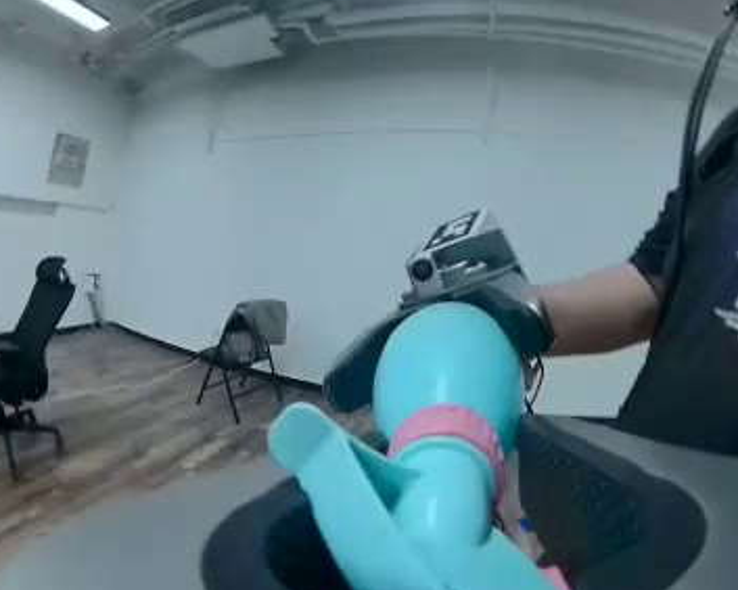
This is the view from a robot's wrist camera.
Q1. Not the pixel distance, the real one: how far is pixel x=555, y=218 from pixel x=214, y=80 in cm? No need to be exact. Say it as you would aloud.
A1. three hundred ninety-seven centimetres

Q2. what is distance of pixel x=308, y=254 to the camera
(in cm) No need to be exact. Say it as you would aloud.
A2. two hundred ninety centimetres

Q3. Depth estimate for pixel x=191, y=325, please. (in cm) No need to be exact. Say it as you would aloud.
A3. three hundred fifty-five centimetres

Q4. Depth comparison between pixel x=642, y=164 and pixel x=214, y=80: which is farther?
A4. pixel x=214, y=80

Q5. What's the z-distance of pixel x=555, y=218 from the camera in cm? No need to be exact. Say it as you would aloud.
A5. two hundred eight centimetres

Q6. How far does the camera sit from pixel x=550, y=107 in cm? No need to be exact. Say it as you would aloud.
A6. one hundred ninety-seven centimetres

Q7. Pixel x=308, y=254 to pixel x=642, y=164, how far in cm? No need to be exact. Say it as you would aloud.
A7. two hundred ninety-seven centimetres

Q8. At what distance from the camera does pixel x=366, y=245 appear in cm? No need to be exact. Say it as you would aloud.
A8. two hundred sixty-eight centimetres

